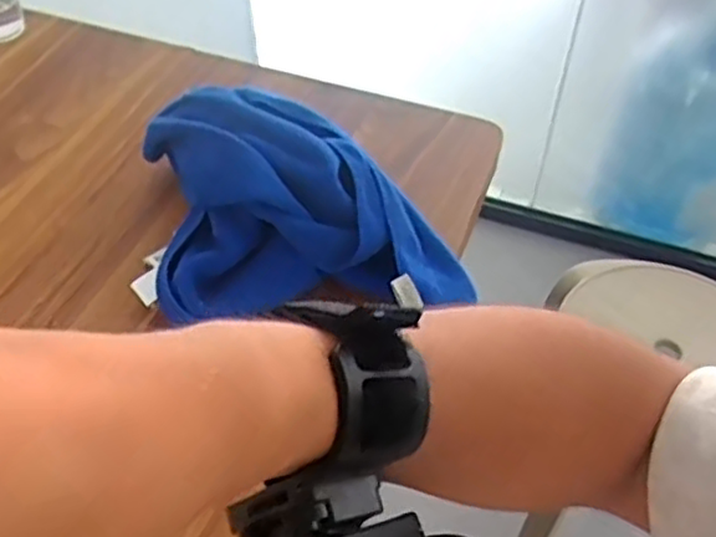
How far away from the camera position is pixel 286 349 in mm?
192

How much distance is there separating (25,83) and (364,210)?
40.0cm

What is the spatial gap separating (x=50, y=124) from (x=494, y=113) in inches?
58.11

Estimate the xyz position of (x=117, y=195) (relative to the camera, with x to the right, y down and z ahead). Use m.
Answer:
(-0.191, -0.058, 0.595)

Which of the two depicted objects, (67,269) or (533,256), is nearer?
(67,269)

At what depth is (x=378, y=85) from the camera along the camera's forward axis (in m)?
2.325

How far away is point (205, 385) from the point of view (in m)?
0.170

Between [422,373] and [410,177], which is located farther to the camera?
[410,177]

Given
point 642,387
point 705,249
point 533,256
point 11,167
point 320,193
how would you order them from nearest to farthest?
point 642,387
point 320,193
point 11,167
point 705,249
point 533,256

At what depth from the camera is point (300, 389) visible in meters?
0.187

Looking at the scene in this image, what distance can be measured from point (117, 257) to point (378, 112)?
0.871 ft

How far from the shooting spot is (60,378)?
0.149 m

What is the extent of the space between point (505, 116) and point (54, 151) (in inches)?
58.16

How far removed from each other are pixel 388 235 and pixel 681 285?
53.3 cm

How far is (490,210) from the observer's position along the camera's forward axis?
1.622 m

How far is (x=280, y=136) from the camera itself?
500 millimetres

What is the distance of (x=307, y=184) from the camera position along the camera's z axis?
50.0 cm

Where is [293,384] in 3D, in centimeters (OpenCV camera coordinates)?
(-1.6, 2.9, 18.7)

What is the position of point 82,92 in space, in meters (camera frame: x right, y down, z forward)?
(-0.258, -0.165, 0.703)

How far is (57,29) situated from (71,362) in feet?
2.370

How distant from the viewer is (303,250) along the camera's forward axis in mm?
509

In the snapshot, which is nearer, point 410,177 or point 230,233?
point 230,233

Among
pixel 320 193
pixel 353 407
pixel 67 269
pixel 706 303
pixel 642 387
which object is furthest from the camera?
pixel 706 303
